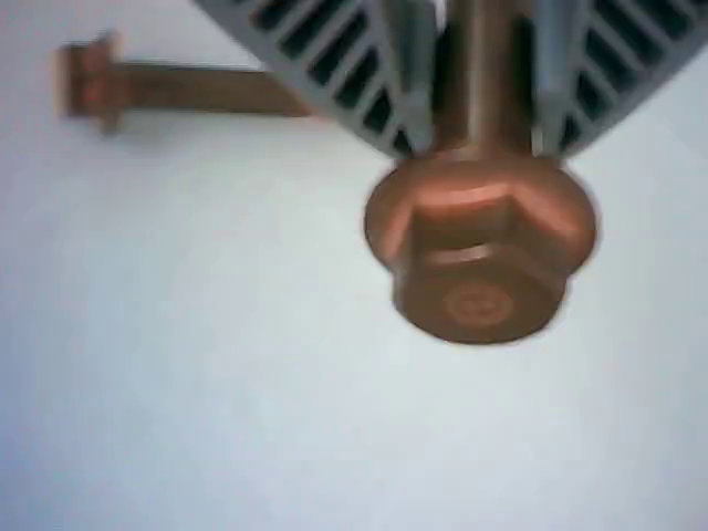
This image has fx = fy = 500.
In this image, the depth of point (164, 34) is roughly 12.2 cm.
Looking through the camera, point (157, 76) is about 12.1 cm away.
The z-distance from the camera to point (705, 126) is 16.2 cm.
